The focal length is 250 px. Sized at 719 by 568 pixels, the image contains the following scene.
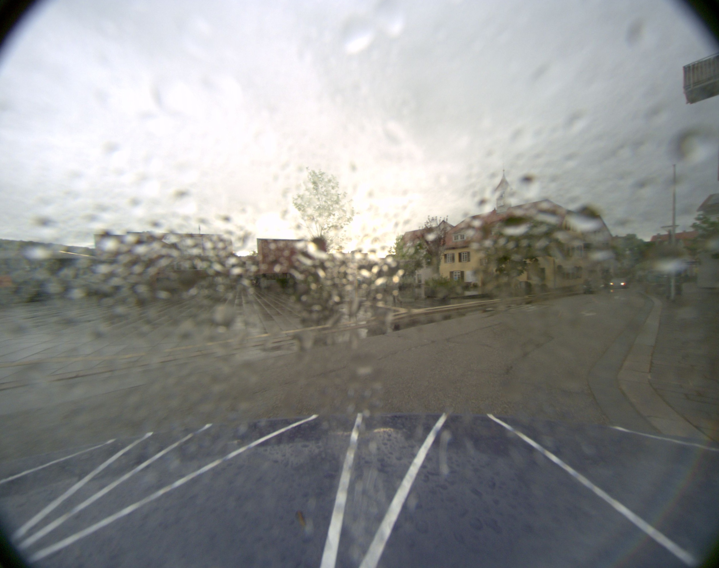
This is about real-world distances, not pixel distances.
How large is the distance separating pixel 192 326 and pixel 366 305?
9.44 metres

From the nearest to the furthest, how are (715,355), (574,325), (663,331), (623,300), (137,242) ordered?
(715,355) → (663,331) → (574,325) → (623,300) → (137,242)

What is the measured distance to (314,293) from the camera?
1289 cm

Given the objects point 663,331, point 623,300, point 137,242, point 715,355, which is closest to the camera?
point 715,355

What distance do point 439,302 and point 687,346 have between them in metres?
12.6

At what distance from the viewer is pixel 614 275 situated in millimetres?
57672

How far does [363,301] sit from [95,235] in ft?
164

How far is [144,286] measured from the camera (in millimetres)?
44075

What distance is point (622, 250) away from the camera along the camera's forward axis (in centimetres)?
5659

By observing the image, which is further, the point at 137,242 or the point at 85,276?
the point at 137,242

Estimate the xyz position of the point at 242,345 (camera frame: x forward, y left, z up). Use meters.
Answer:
(7.16, 3.36, -1.65)

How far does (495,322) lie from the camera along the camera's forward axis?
1100 cm

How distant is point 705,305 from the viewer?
1440 centimetres

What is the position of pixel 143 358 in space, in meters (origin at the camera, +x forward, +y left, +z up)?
(5.99, 5.16, -1.69)

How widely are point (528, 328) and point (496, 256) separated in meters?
21.4

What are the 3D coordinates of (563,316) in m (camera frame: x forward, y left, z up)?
(12.09, -9.69, -1.40)

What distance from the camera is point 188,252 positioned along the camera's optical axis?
60979mm

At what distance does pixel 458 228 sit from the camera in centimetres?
4477

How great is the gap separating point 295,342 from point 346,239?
291 inches

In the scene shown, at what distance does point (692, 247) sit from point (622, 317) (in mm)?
31980

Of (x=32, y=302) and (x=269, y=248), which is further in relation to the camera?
(x=269, y=248)

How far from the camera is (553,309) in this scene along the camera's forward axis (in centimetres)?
1498

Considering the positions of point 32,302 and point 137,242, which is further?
point 137,242
